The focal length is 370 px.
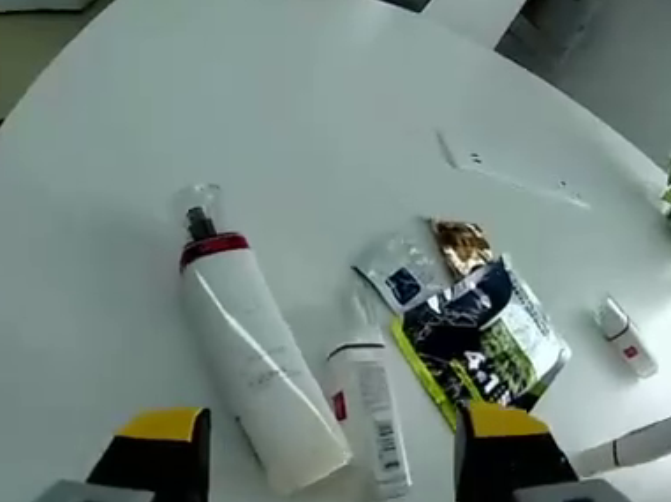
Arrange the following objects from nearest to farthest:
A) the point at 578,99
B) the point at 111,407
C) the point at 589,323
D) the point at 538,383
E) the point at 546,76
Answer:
the point at 111,407, the point at 538,383, the point at 589,323, the point at 578,99, the point at 546,76

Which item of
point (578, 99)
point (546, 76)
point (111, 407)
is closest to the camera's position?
point (111, 407)

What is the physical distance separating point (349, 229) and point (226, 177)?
0.326ft

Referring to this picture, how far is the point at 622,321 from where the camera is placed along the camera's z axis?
1.004 feet

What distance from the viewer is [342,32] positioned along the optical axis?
51.3cm

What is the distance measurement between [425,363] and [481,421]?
5.66 inches

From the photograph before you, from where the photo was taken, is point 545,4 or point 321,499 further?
point 545,4

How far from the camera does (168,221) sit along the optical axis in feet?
0.734

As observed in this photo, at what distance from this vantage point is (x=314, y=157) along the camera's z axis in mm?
307

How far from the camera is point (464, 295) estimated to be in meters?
0.274

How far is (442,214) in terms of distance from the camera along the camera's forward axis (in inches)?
12.86

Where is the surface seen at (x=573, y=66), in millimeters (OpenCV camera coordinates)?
(1980, -1515, 2337)

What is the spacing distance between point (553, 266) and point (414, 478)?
0.909 feet

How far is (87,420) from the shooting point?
0.141m

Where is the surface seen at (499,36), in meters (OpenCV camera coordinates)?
(1.321, -1.714, 2.413)

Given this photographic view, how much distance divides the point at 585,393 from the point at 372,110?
1.198 feet

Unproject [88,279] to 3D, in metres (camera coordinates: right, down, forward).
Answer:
(-0.143, 0.018, 0.181)

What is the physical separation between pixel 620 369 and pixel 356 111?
1.339 feet

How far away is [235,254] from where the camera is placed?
18.5cm

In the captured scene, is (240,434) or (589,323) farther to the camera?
(589,323)

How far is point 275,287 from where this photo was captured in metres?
0.225

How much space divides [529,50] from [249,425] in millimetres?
3687

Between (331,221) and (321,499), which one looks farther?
(331,221)
